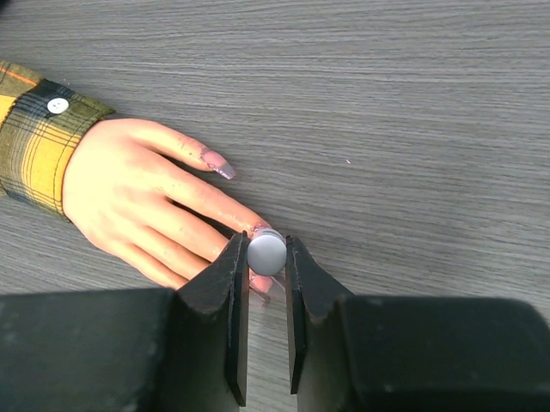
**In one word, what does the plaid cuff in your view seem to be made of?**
Fabric

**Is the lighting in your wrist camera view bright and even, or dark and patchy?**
Bright and fairly even

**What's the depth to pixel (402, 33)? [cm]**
20.0 centimetres

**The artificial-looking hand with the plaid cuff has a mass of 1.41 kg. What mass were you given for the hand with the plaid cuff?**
1.41 kg

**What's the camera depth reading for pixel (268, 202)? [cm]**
19.9 centimetres

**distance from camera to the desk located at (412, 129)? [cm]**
18.5 centimetres

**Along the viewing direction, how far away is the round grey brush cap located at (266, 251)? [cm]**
12.9 centimetres

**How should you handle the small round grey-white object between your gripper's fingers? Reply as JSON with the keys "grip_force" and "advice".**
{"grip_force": "gentle", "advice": "Close slowly on its sides and avoid pinching the hand's fingertips beside it"}

